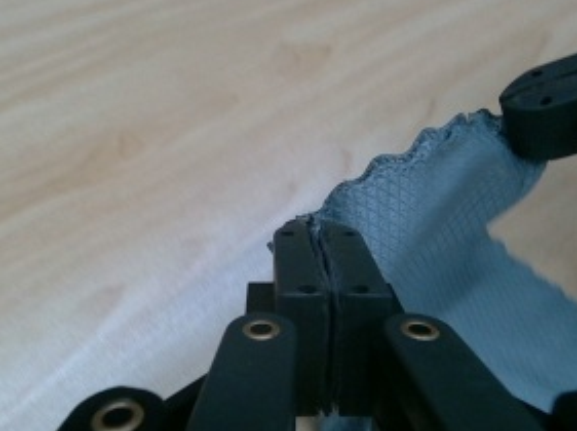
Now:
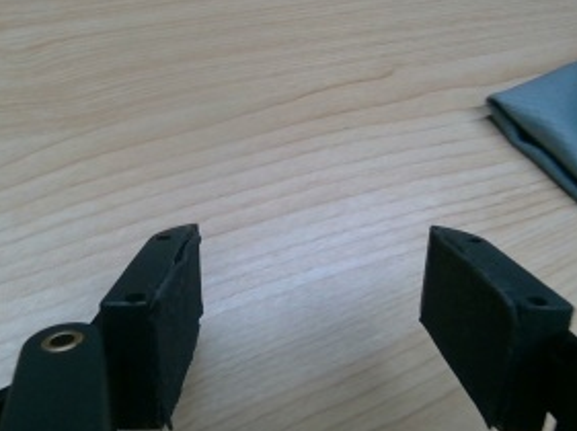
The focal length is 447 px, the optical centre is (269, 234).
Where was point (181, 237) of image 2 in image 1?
on the gripper
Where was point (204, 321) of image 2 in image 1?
out of view
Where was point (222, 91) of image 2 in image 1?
out of view
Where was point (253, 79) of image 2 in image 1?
out of view
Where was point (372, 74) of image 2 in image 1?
out of view
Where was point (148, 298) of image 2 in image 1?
on the gripper
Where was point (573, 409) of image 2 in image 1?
on the gripper
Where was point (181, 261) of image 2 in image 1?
on the gripper
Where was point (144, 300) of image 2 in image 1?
on the gripper
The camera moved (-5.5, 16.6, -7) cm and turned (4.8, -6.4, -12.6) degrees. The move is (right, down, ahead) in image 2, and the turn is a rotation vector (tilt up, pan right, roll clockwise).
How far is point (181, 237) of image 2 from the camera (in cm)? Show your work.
In image 1: it moves with the camera, so can't triangulate
Depth ≈ 9.0 cm
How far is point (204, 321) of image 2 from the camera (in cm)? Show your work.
In image 1: out of view, so can't triangulate
Depth ≈ 11.6 cm
